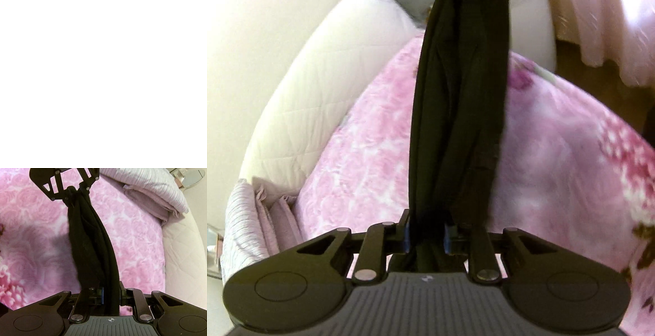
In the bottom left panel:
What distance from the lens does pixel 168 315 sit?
0.052m

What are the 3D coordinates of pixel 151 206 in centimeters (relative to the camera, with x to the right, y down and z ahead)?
(34.9, -33.9, 76.2)

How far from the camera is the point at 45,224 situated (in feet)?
1.206

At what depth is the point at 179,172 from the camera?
4.280ft

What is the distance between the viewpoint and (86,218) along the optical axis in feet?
0.598

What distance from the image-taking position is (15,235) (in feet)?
0.953

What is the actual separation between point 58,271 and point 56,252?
5.9 centimetres

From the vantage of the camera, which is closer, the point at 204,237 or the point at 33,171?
the point at 33,171

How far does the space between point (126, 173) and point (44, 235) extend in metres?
0.610

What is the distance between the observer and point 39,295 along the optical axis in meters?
0.259

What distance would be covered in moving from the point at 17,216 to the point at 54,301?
388 millimetres

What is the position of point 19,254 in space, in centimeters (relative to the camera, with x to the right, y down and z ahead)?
(-24.9, 0.7, 28.1)

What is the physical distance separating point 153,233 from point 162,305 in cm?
72.5

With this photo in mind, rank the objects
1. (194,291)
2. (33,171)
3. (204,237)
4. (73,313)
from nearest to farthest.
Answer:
(73,313)
(33,171)
(194,291)
(204,237)

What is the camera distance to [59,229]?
15.11 inches

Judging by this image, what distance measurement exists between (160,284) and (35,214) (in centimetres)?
65.4

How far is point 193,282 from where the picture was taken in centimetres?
46.6

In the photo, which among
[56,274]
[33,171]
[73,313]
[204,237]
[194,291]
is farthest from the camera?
[204,237]

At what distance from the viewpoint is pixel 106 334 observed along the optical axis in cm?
4.4

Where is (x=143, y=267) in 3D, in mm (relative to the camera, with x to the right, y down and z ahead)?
(186, 73, 517)

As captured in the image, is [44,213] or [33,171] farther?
[44,213]

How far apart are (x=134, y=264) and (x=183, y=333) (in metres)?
0.468

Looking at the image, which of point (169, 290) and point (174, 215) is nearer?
point (169, 290)
